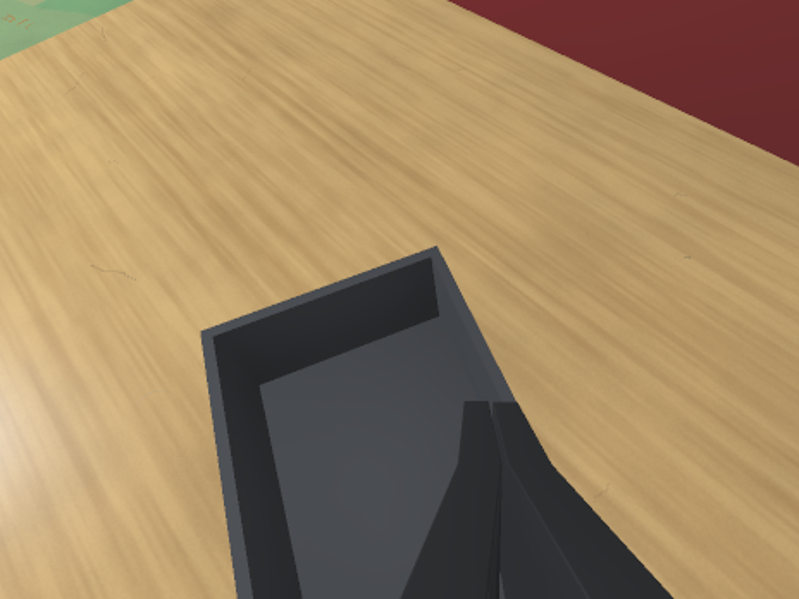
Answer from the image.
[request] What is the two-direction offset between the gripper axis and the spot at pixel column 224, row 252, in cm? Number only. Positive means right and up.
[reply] -9, +3
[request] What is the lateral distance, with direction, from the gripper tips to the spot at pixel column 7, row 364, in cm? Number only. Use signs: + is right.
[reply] -16
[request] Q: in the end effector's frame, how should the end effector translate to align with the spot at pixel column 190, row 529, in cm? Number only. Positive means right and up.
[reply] -8, -4
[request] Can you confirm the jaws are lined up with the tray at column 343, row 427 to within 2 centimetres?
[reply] No.
